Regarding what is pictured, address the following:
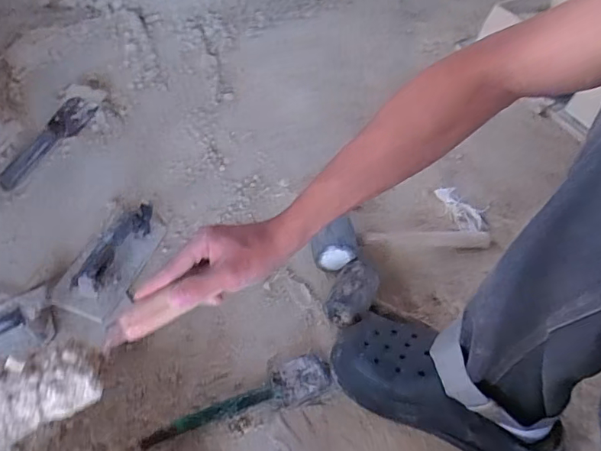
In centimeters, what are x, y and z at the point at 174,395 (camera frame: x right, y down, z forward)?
(-15.8, 21.3, 58.8)

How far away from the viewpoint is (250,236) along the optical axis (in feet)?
1.49

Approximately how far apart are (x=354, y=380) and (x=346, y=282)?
5.51 inches

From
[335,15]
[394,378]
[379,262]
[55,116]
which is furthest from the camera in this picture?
[335,15]

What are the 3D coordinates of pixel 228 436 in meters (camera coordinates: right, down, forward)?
(-0.087, 0.254, 0.570)

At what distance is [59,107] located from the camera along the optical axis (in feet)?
2.88

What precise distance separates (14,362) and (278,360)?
334 mm

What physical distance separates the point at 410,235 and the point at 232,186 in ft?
1.02

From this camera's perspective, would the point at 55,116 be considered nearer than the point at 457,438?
No

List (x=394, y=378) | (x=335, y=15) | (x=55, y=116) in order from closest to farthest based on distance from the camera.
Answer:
1. (x=394, y=378)
2. (x=55, y=116)
3. (x=335, y=15)

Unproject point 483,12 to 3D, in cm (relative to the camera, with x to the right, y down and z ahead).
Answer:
(47.3, -55.4, 128.2)

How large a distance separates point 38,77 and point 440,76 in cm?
81.1

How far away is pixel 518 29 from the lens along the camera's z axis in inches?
16.50

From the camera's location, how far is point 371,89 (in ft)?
3.47

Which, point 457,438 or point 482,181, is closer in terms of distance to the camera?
point 457,438

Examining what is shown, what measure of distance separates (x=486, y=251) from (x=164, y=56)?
0.74 metres

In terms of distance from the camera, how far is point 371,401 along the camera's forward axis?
1.942ft

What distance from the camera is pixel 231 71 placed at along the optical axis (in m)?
1.02

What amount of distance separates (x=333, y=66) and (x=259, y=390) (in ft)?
2.48

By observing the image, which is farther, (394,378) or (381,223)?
(381,223)

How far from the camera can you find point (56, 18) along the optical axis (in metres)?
1.04

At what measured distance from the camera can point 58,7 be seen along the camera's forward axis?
3.458 feet

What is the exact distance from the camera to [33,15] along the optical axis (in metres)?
1.03
